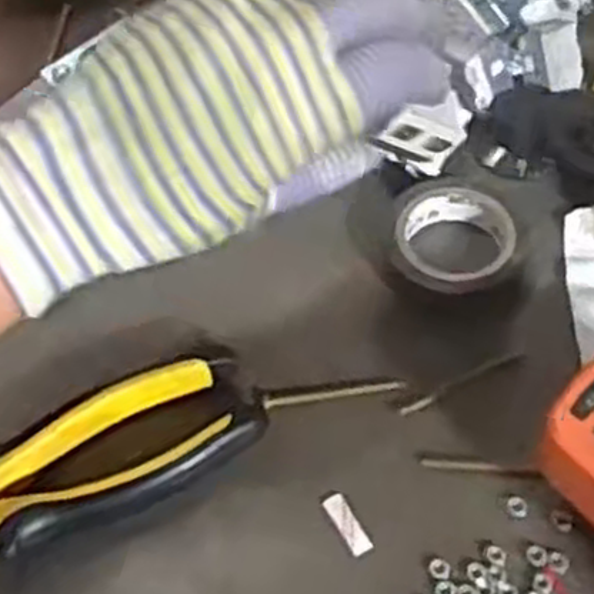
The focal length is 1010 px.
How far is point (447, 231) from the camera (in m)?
0.432
